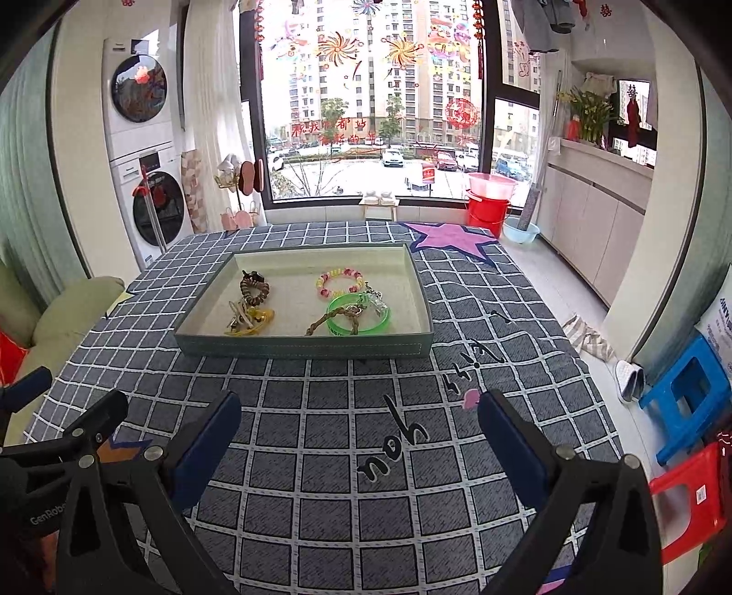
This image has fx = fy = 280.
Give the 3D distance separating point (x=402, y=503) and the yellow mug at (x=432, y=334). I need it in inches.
I'd need a view that shows the yellow mug, and this one doesn't.
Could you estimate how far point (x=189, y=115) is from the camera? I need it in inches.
~57.8 inches
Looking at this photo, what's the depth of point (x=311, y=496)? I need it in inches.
~7.0 inches
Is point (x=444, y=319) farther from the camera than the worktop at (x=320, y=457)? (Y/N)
Y
